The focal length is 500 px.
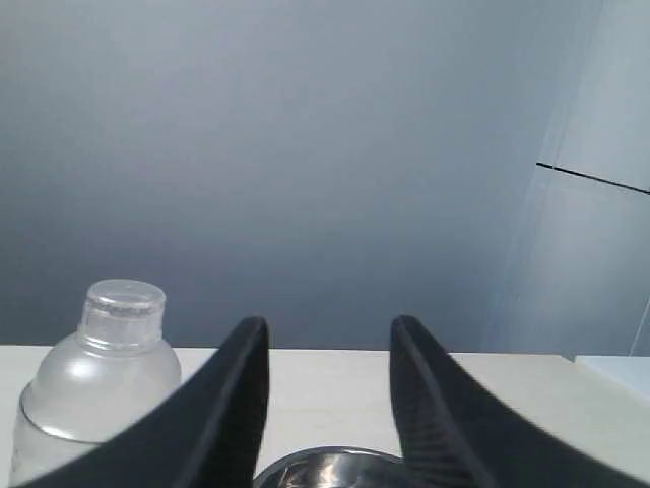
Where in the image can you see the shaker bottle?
[95,376]

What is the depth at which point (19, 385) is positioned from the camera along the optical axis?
1.793ft

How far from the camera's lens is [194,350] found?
2.322 feet
